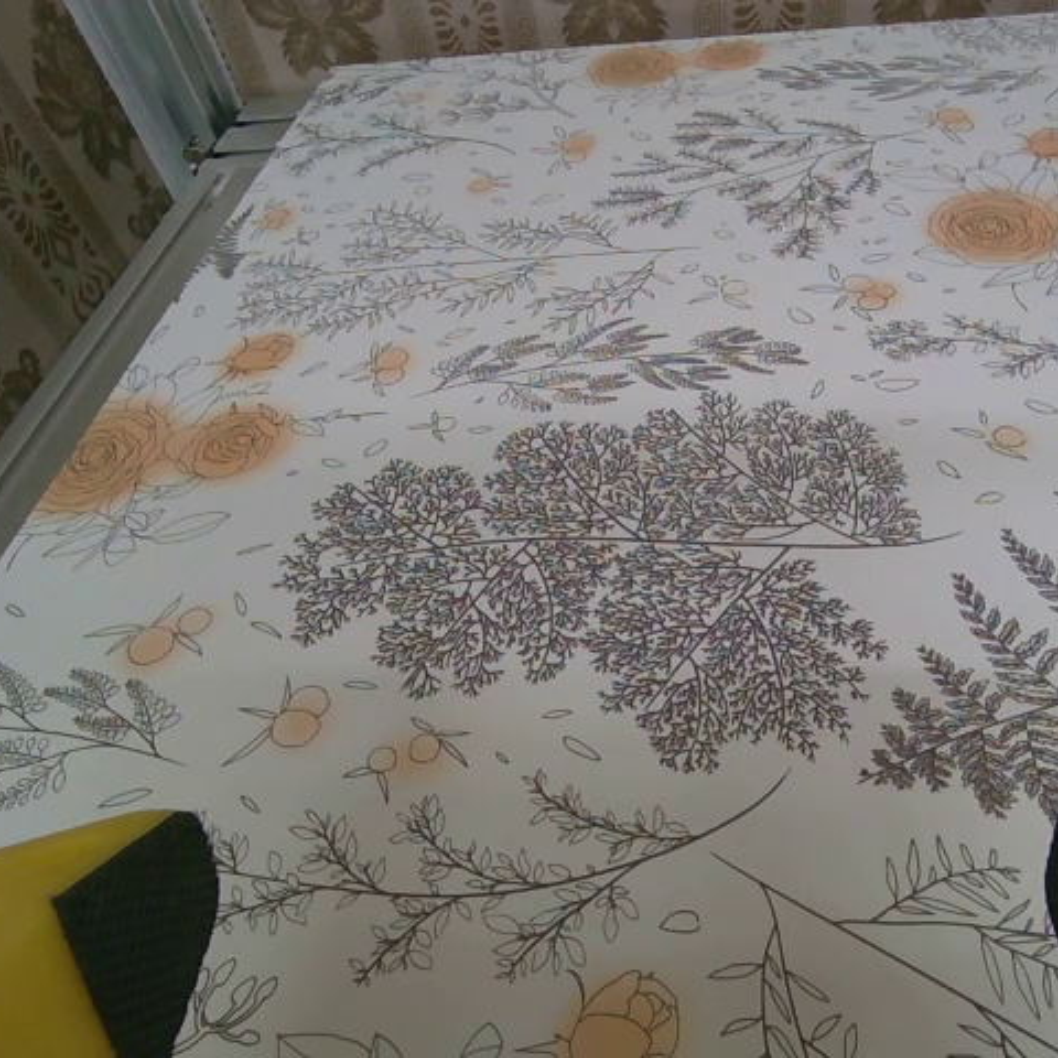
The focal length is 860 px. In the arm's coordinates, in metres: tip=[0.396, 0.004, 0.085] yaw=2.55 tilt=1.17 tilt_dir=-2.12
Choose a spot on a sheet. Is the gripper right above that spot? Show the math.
Sheet: at (679, 486)
Spot straight below the gripper: (670, 998)
Gap right in the picture ≈ 0.008 m
Gap up in the picture ≈ 0.117 m
Picture right, in the arm's axes = (cos(yaw), sin(yaw)) = (cos(2.55), sin(2.55)) = (-0.830, 0.558)
Picture up, in the arm's axes = (-sin(yaw), cos(yaw)) = (-0.558, -0.830)
Move = gap right × picture right + gap up × picture up = 0.008 × (-0.830, 0.558) + 0.117 × (-0.558, -0.830) = (-0.072, -0.093) m
Target = tip + move = (0.396, 0.004) + (-0.072, -0.093) = (0.324, -0.089) m
Length of the move = √((-0.072)² + (-0.093)²) = 0.118 m
Lined up (within 0.02 m)? 0.118 ≥ 0.02, so no
